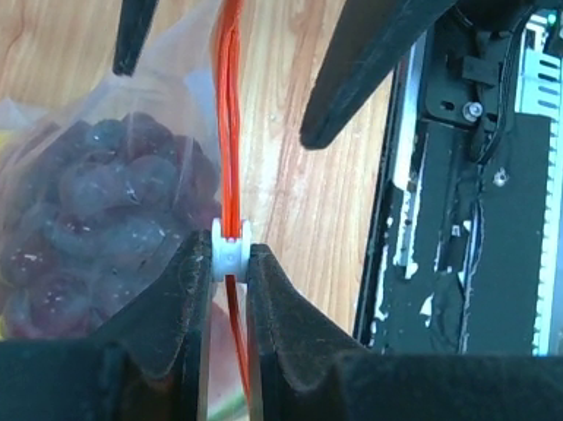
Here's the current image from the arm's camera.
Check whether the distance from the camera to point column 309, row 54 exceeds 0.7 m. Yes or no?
no

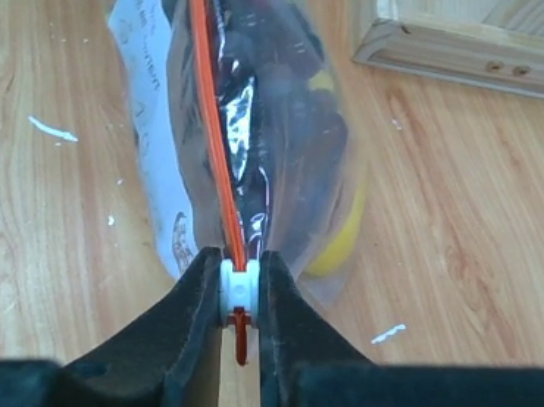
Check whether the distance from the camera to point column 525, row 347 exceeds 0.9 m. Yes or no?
no

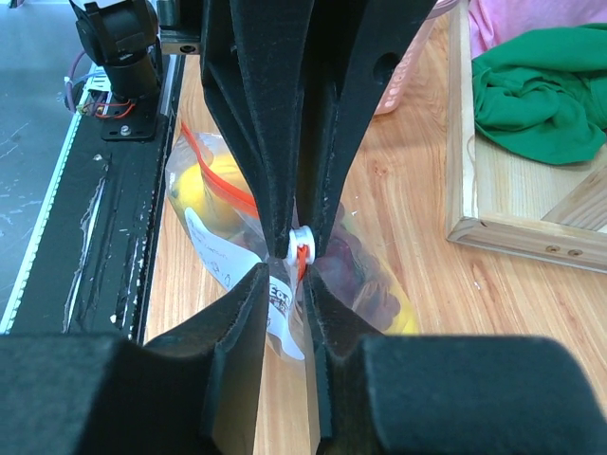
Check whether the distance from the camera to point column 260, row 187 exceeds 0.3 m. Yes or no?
no

